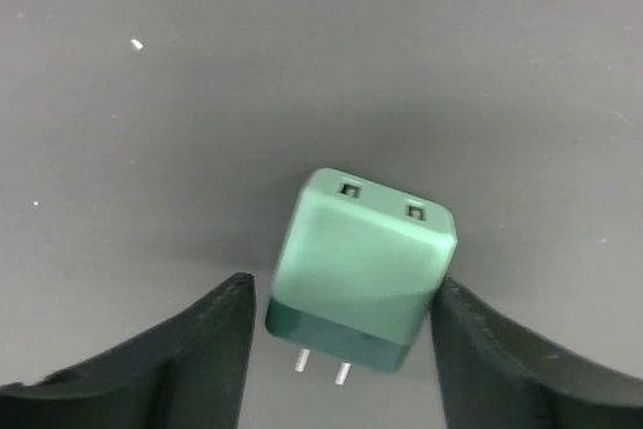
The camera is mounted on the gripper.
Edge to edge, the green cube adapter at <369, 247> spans 1.5 inches.
